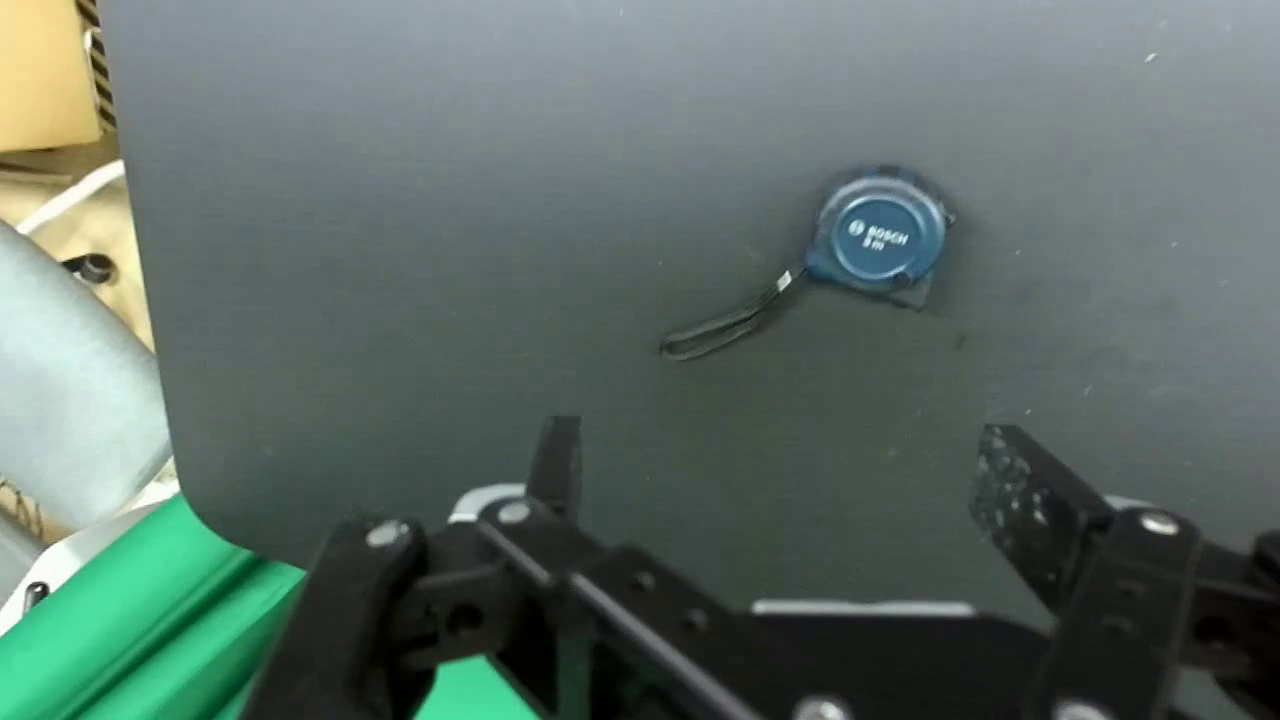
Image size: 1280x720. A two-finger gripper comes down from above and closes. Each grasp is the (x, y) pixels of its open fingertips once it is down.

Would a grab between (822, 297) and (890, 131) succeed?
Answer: Yes

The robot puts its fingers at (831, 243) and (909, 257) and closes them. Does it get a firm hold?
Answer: No

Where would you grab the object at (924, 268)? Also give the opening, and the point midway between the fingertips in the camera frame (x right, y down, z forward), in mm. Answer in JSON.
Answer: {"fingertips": [[801, 205], [960, 246]], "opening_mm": 80, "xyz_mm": [118, -69, 369]}

